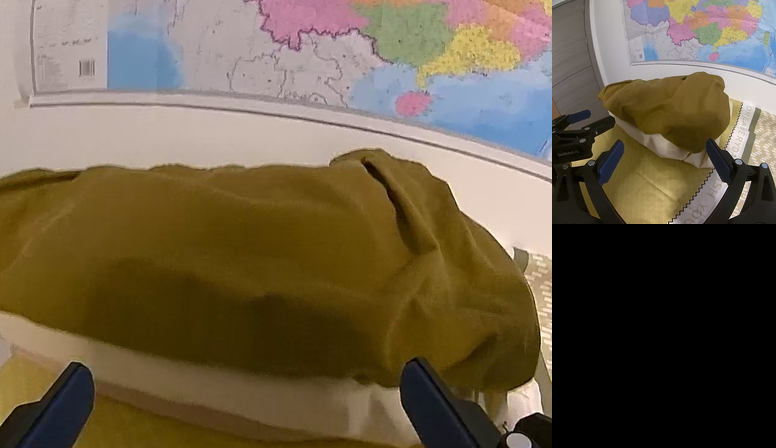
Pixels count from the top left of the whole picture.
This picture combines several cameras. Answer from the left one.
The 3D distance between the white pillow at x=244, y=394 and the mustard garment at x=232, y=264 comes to 66 mm.
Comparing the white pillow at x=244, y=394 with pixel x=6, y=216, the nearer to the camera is the white pillow at x=244, y=394.
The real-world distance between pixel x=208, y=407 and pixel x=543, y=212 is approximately 402 mm.
